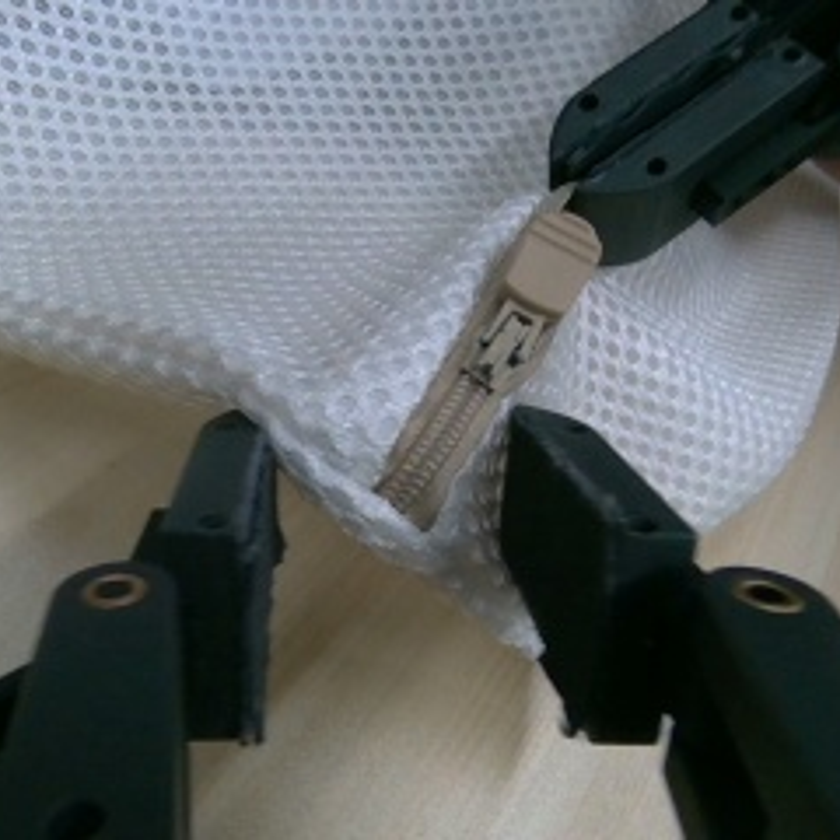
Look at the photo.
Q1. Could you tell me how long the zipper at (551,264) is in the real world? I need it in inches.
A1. about 1.8 in

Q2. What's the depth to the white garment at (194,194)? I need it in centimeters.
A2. about 16.3 cm

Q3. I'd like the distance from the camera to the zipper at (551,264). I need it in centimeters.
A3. about 9.9 cm

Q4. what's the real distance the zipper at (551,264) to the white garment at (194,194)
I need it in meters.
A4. about 0.091 m

